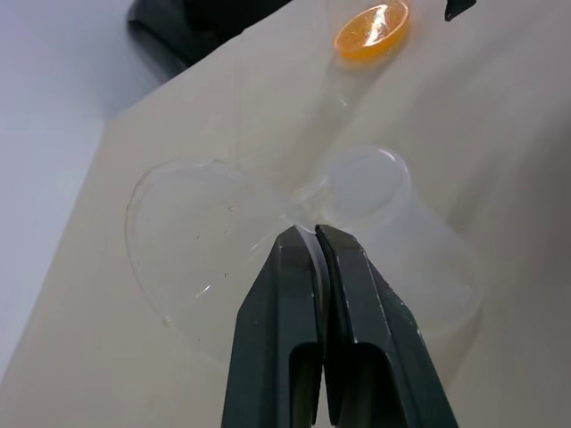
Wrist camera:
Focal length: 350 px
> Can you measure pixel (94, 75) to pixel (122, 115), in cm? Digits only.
10.5
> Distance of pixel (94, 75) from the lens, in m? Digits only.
0.807
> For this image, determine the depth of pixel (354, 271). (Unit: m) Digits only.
0.070
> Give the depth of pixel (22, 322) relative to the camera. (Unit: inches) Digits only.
19.7
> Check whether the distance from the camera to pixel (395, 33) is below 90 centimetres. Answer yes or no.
yes
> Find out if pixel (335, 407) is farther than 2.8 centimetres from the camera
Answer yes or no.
yes
